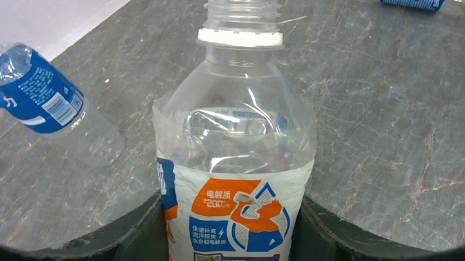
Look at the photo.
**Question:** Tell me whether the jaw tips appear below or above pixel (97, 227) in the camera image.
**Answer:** The jaw tips appear above pixel (97, 227) in the camera image.

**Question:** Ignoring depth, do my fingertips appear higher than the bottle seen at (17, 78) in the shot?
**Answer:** No.

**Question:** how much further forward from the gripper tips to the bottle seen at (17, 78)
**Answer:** 0.13 m.

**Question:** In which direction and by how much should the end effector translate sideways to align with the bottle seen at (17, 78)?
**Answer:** I'd say 0.19 m left.

